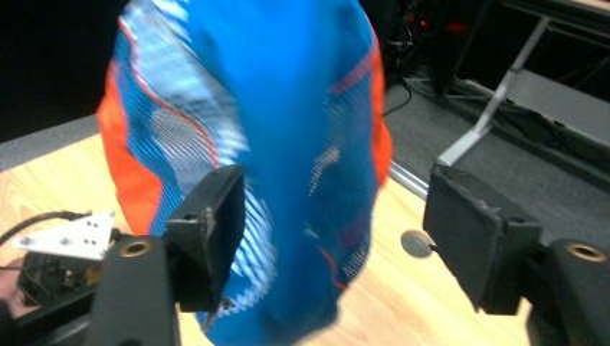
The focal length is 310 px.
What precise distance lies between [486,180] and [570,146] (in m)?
0.666

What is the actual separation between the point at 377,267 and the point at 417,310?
7.4 cm

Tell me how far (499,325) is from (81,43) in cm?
155.8

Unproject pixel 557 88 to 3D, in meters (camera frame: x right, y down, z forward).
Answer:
(1.091, -0.361, 1.338)

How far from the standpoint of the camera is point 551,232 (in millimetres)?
1277

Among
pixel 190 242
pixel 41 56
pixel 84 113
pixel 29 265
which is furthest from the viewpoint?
pixel 84 113

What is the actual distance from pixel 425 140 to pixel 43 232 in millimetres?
1634

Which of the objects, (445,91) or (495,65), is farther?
(495,65)

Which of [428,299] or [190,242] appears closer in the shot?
[190,242]

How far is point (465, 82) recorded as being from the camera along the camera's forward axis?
2064 mm

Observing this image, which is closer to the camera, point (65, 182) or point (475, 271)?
point (475, 271)

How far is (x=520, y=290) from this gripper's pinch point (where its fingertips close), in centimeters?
6.1

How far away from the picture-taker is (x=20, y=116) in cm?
122.6

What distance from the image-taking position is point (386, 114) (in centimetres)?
177.6

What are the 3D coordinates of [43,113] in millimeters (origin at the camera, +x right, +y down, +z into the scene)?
(-1066, -243, 1270)

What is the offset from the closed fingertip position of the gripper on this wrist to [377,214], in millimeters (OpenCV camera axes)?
(111, 61, 401)

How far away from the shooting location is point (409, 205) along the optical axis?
528 mm

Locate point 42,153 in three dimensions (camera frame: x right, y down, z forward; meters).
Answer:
(-1.045, -0.076, 1.237)

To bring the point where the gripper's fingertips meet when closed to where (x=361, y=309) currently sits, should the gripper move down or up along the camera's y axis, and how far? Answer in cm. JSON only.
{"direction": "down", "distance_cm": 17.1}

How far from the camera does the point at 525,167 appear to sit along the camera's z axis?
60.66 inches

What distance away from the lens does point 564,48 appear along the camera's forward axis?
60.36 inches

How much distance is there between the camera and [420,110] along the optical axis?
1.830 metres

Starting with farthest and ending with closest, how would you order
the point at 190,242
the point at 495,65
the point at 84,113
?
the point at 495,65
the point at 84,113
the point at 190,242

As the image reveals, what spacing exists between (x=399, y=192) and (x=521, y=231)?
0.494m

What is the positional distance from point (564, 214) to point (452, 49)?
3.103 ft

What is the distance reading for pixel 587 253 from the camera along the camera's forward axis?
0.206 ft

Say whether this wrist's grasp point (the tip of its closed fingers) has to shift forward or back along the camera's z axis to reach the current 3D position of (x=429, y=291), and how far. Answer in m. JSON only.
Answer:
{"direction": "forward", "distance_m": 0.315}
